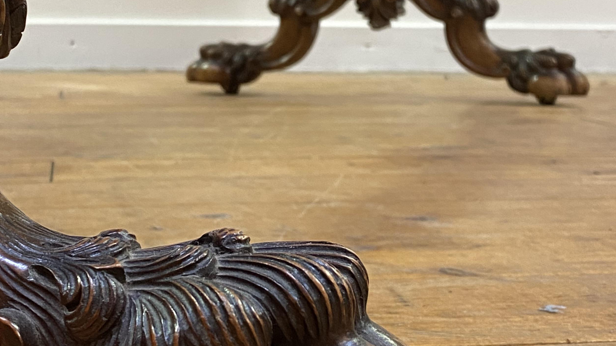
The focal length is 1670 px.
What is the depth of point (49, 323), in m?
1.12
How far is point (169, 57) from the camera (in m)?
2.84
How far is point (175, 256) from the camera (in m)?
1.13
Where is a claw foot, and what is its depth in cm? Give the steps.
Pixel: (543, 74)
Endpoints: (500, 58), (589, 86)
Size in the image = √((589 - 500)² + (86 - 58)²) = 93 px
Actual size ≈ 12.9 cm
Depth = focal length × actual size / size in the image = 1670 × 12.9 / 93 = 231.6 cm
